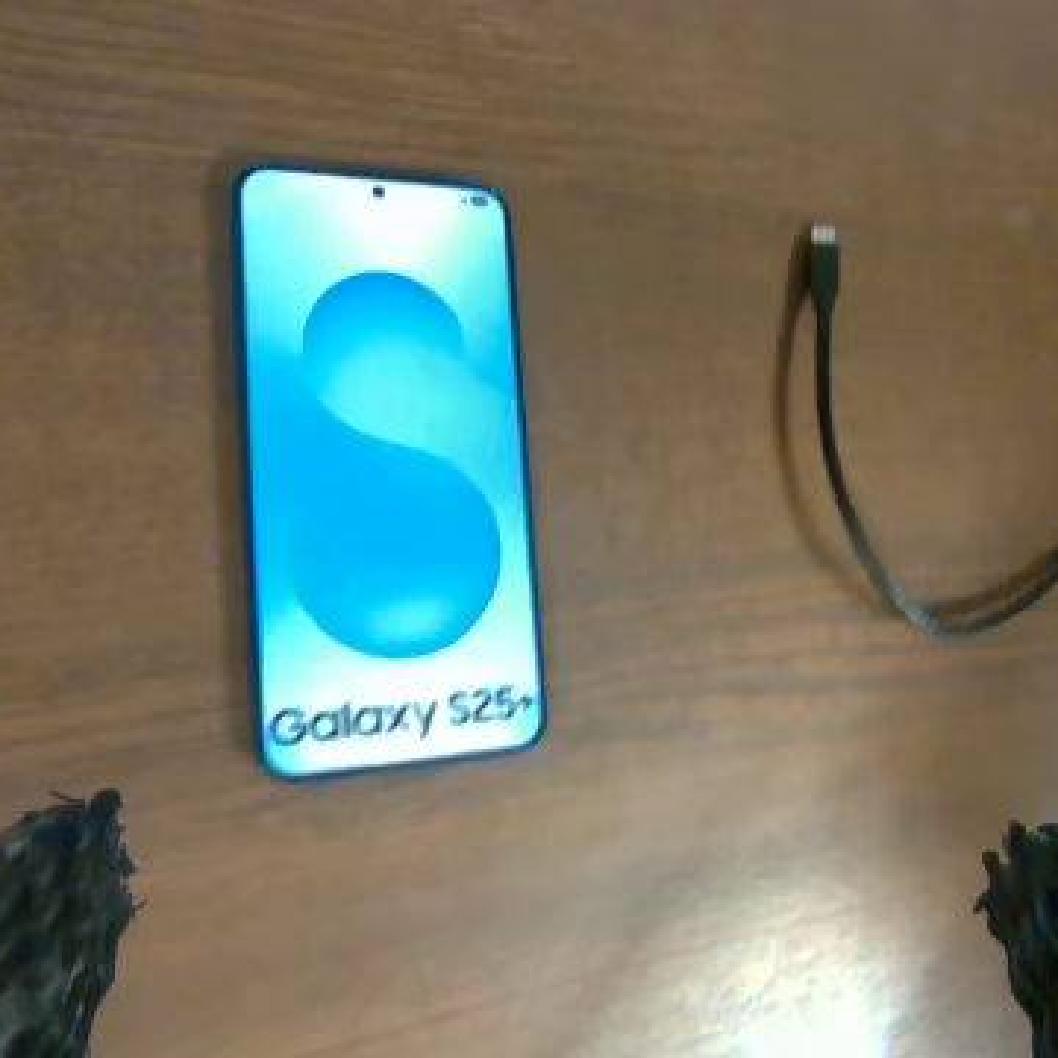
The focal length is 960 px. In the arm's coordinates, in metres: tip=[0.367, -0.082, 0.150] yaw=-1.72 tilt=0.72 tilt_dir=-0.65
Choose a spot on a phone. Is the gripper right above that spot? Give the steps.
Phone: pixel (395, 656)
Where the gripper would land: (333, 755)
Offset right in the picture: about 0.014 m
Offset up in the picture: about 0.025 m
Picture right, in the arm's axes = (cos(yaw), sin(yaw)) = (cos(-1.72), sin(-1.72)) = (-0.149, -0.989)
Picture up, in the arm's axes = (-sin(yaw), cos(yaw)) = (0.989, -0.149)
Move = offset right * picture right + offset up * picture up = 0.014 * (-0.149, -0.989) + 0.025 * (0.989, -0.149) = (0.023, -0.018) m
New position = tip + move = (0.367, -0.082) + (0.023, -0.018) = (0.390, -0.100) m
Distance to move = sqrt(0.023^2 + (-0.018)^2) = 0.029 m
Lined up (within 0.02 m)? 0.029 >= 0.02, so no
